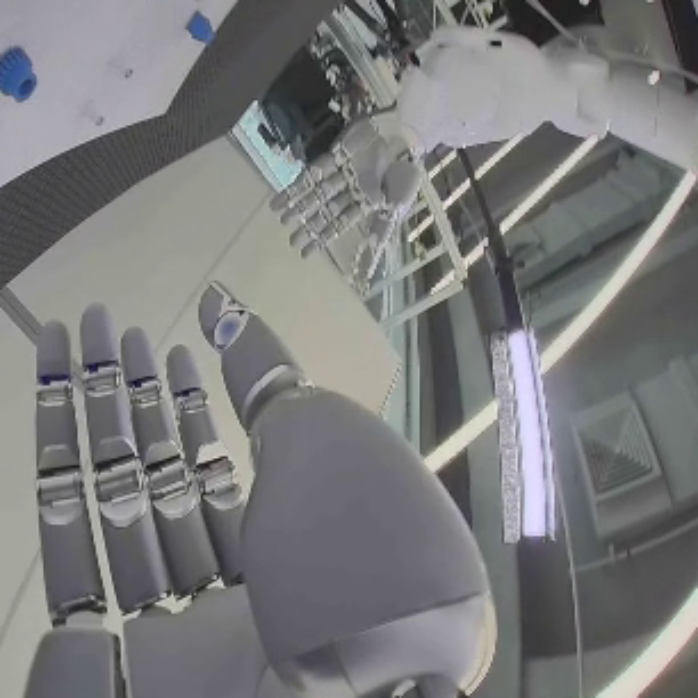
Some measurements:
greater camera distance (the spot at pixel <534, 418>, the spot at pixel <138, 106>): the spot at pixel <534, 418>
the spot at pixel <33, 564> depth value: 22.8 inches
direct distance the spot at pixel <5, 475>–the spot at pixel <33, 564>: 11.3 inches
